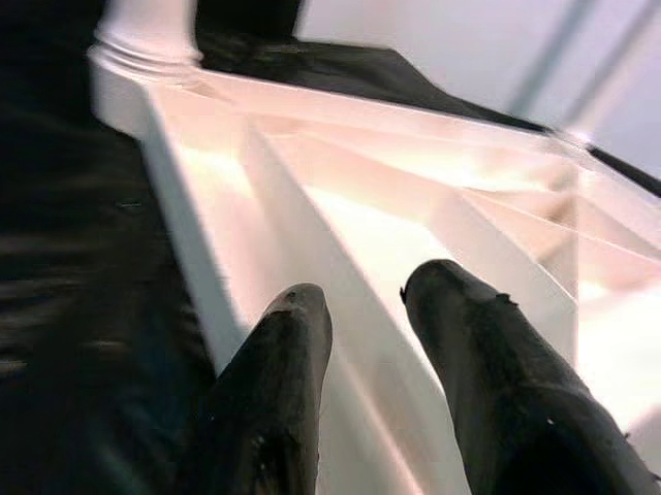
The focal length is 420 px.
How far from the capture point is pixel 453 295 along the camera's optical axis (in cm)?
8.2

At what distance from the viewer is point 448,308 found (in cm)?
8.2

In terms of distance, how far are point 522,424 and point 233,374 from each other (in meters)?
0.04

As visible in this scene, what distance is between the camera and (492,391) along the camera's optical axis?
63 millimetres

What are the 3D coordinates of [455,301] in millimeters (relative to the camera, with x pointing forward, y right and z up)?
(81, 23, -10)

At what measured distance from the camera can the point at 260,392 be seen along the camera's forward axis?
2.43 inches

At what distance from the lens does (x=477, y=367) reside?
0.07 meters

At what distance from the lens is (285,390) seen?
0.06 meters

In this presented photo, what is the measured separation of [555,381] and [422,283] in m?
0.04

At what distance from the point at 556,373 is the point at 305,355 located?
0.127 ft

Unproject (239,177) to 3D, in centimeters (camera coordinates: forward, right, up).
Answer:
(21.8, -5.0, 3.7)

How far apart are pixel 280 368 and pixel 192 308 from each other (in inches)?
3.87

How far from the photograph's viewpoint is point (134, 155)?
22.5cm

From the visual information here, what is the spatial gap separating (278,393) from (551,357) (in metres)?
0.04

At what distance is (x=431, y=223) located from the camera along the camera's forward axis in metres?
0.24

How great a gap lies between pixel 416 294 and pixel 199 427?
57mm

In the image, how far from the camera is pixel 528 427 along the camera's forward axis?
0.06 metres

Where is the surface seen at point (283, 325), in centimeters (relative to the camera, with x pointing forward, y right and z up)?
(7.6, -0.9, -1.4)
